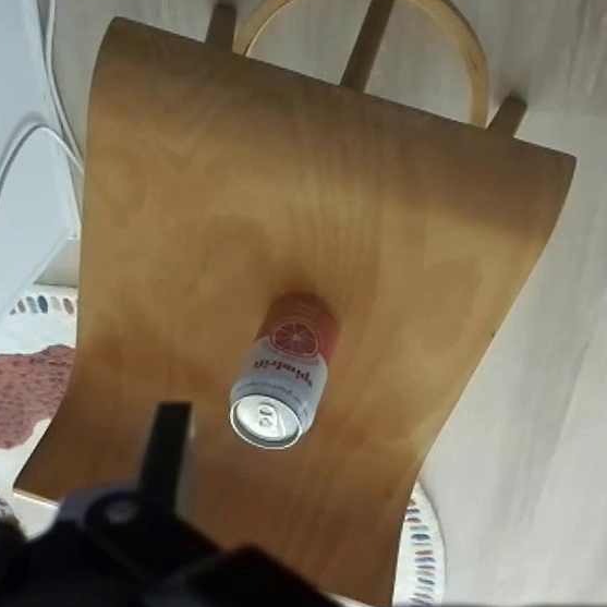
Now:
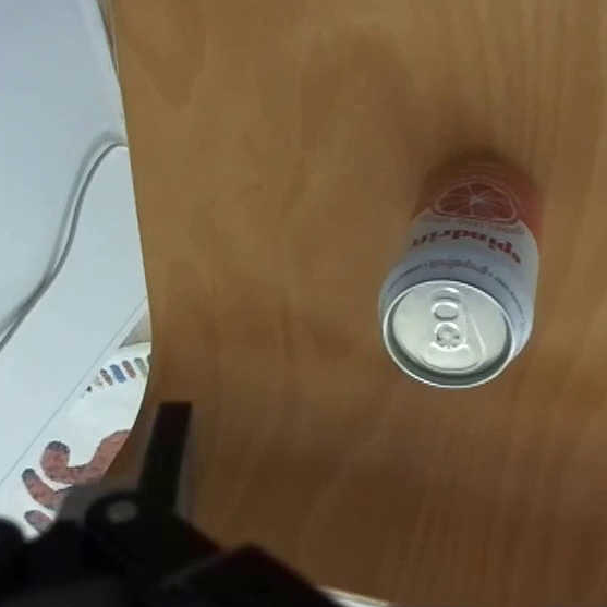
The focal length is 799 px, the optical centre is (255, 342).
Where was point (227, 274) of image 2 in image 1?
[135, 329]
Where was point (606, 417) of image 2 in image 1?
[363, 451]
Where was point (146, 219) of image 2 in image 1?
[85, 288]
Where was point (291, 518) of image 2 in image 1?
hidden
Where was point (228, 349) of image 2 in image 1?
[128, 373]
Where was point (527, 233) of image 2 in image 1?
[321, 361]
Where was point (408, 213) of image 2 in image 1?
[259, 321]
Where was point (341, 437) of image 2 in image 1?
[197, 440]
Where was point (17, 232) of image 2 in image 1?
out of view
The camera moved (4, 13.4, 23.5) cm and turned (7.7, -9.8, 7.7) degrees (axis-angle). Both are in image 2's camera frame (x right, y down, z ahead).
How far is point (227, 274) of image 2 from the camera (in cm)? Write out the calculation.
Same point in image 1: (135, 329)
Lens distortion: small
Without the rotation = (135, 329) rotated by (-7.7, 9.8, -7.7) degrees = (279, 443)
Shift in y = 443 − 274 = 169 px
Pixels from centre = 443 − 342 = 101 px
Depth = (focal length × move down − pixels from centre × move ahead) / shift = (799 × 13.4 − 101 × 23.5) / 169 = (10706.6 − 2373.5) / 169 = 8333.1 / 169 = 49.3 cm
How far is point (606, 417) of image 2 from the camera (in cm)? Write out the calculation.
Same point in image 1: (363, 451)
Lens distortion: small
Without the rotation = (363, 451) rotated by (-7.7, 9.8, -7.7) degrees = (534, 544)
Shift in y = 544 − 417 = 127 px
Pixels from centre = 544 − 342 = 202 px
Depth = (focal length × move down − pixels from centre × move ahead) / shift = (799 × 13.4 − 202 × 23.5) / 127 = (10706.6 − 4747) / 127 = 5959.6 / 127 = 46.9 cm
